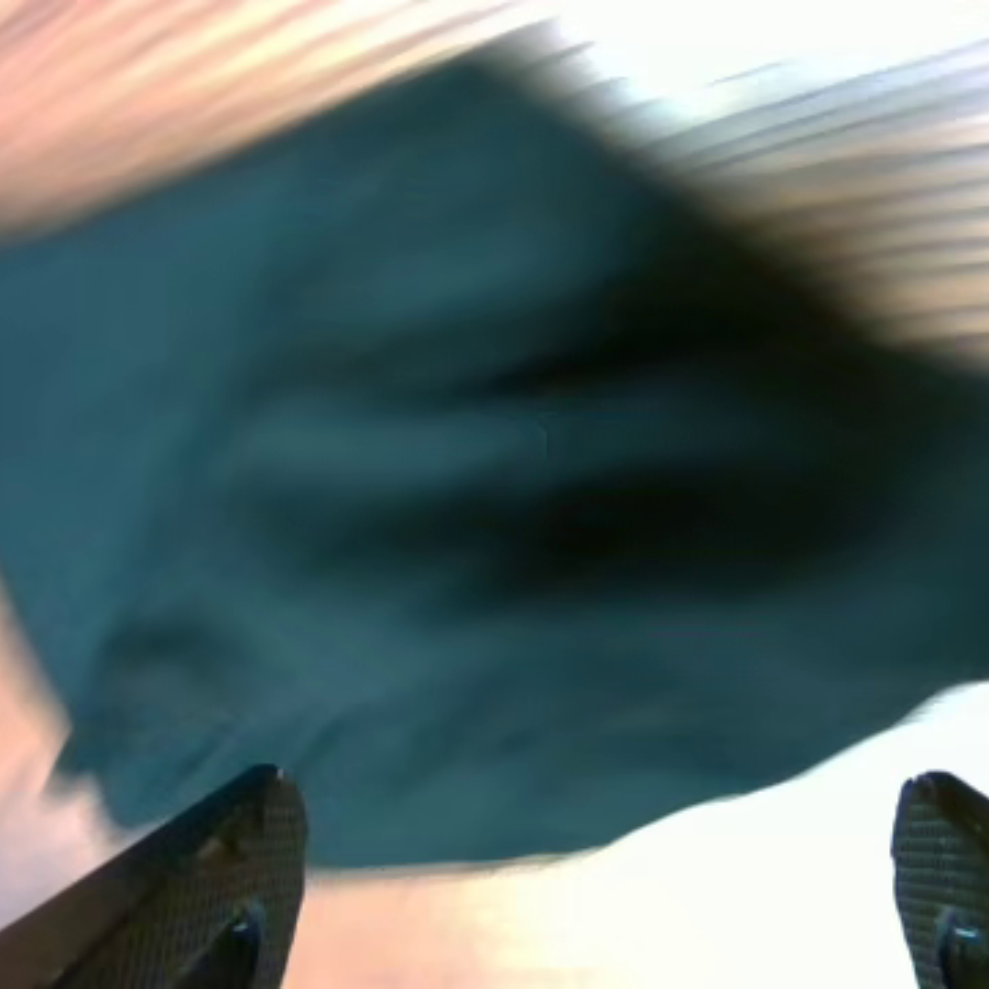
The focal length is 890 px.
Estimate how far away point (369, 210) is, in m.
0.234
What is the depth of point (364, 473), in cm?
26.2
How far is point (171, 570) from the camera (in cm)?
29.1
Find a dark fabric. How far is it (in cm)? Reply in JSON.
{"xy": [490, 526], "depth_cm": 25.9}
